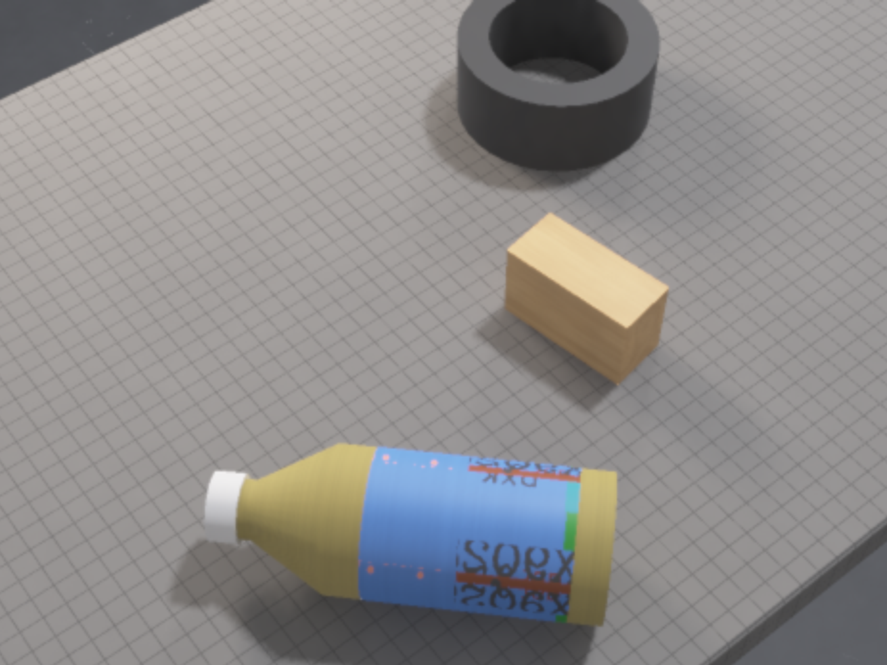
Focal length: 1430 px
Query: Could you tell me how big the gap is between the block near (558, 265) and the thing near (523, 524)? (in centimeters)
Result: 8
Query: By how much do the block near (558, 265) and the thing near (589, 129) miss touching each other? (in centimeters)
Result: 7
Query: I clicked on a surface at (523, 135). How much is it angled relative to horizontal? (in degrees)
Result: 90
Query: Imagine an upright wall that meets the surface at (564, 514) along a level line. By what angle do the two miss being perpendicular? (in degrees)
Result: 9
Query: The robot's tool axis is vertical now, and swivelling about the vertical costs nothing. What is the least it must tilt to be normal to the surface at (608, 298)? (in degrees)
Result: 0
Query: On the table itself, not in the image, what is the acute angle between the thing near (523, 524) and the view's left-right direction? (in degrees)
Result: 7
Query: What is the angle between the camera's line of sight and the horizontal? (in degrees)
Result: 52
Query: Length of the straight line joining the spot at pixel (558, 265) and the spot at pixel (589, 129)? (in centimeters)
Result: 11
